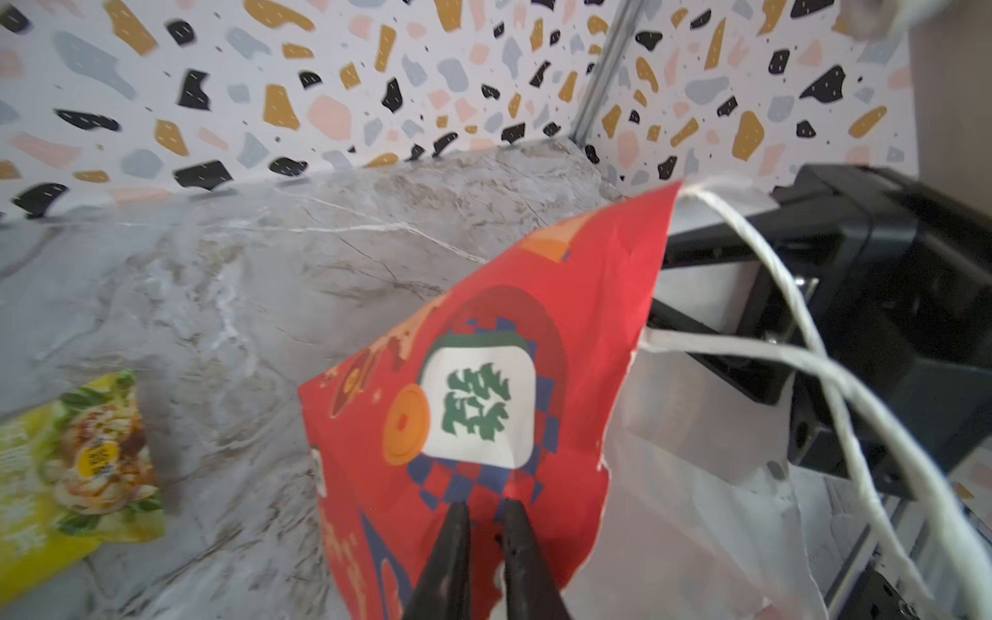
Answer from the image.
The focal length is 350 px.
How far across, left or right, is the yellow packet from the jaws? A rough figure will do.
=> 11 inches left to line up with the yellow packet.
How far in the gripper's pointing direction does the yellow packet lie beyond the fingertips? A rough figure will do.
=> 4 inches more.
